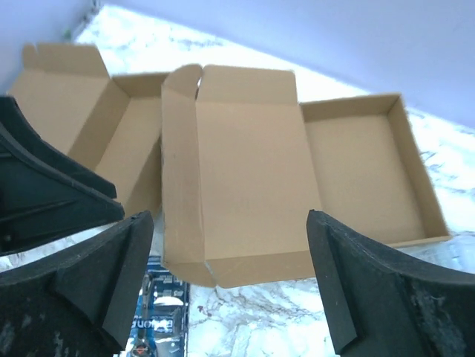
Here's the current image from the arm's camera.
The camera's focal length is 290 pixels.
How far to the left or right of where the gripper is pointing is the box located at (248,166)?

2 cm right.

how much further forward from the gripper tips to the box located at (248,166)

Roughly 22 cm.

